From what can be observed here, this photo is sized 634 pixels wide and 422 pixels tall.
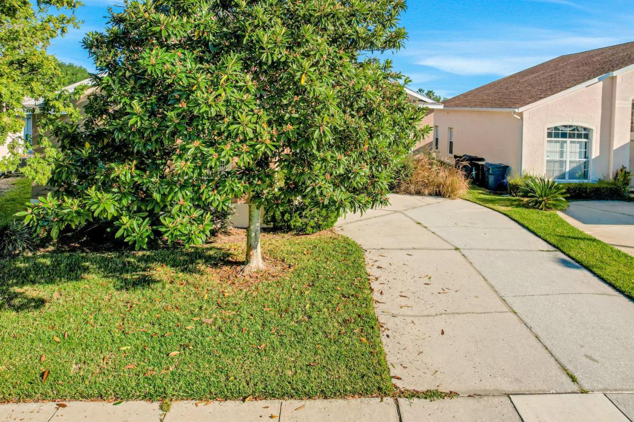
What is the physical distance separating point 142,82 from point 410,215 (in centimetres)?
894

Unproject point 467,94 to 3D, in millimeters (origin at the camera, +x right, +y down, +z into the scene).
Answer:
(7832, -6044, 25734)

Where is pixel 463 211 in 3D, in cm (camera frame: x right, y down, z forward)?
(416, 3, 1405)

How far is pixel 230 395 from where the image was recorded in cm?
509

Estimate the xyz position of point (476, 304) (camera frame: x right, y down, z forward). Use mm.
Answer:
(2415, 1423, 7492)

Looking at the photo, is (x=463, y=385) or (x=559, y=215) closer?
(x=463, y=385)

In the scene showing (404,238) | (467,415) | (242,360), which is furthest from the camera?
(404,238)

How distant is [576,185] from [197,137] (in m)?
14.7

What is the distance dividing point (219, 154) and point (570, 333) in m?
5.08

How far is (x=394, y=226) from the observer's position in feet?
40.2

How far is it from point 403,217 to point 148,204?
8.38 metres

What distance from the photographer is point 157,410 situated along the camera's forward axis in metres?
4.88

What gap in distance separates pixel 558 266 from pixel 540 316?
2.61 meters

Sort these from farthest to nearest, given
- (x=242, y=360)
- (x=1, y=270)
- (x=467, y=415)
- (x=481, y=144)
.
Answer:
(x=481, y=144), (x=1, y=270), (x=242, y=360), (x=467, y=415)

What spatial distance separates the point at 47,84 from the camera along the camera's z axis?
928 cm

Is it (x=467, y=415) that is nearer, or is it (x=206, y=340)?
(x=467, y=415)

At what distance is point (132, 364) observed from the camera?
18.5 feet

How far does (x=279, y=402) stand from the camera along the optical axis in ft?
16.4

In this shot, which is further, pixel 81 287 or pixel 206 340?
pixel 81 287

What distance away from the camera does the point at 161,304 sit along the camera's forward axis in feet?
24.0

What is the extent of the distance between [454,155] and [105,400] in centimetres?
1949

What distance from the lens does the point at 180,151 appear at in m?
5.82

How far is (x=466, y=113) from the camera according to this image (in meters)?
22.2
